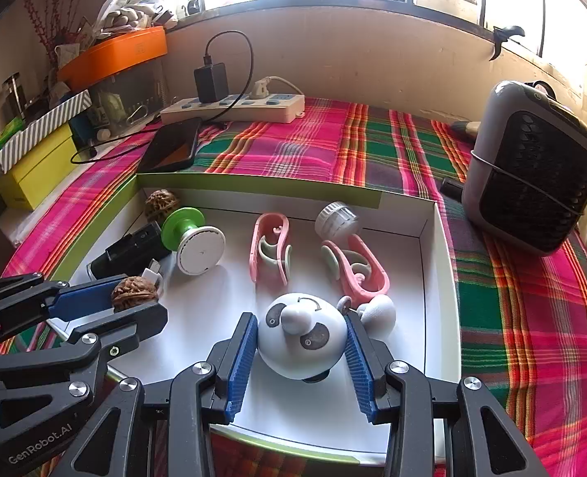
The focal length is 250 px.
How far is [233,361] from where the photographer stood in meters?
0.080

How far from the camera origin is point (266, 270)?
14.8 centimetres

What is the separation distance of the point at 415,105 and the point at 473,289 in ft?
1.296

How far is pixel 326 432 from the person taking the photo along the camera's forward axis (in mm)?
90

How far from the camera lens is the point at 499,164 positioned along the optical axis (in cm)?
13.2

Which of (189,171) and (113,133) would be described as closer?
(189,171)

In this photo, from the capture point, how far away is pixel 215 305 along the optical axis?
0.140m

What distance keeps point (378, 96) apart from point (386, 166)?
0.264m

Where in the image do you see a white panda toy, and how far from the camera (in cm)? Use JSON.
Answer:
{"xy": [301, 338], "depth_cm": 10.1}

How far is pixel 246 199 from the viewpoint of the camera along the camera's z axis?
18.3 cm

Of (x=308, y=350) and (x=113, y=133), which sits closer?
(x=308, y=350)

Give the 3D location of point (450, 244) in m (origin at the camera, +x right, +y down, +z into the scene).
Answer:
(0.121, 0.003, 0.168)

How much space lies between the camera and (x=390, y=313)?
0.363 ft

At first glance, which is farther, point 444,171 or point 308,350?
point 444,171

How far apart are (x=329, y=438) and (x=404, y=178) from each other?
22.3 cm

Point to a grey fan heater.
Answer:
[534,165]

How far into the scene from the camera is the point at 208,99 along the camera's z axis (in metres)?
0.361

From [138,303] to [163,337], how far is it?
0.090 ft

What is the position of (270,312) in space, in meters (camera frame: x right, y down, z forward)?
(-0.011, 0.035, 0.116)

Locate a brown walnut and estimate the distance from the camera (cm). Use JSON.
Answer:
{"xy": [135, 292], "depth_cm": 11.4}
